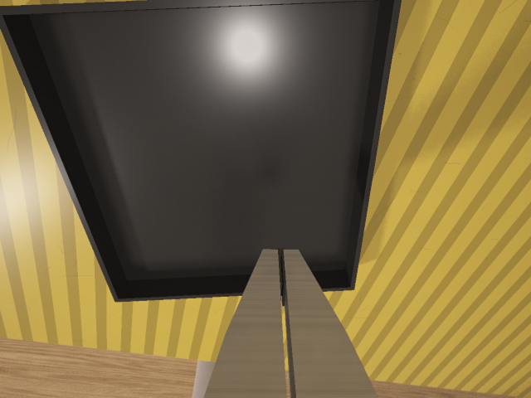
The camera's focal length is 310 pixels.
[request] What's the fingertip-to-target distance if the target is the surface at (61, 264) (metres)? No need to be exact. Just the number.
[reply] 0.17
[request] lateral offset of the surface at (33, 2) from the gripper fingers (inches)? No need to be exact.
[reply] left 5
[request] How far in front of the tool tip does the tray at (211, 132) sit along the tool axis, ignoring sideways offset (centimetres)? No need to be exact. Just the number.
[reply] 5
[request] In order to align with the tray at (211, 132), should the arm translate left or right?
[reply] left
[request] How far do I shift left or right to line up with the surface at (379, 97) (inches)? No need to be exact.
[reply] right 2
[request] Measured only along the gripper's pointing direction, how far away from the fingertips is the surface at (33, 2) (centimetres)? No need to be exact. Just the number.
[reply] 5
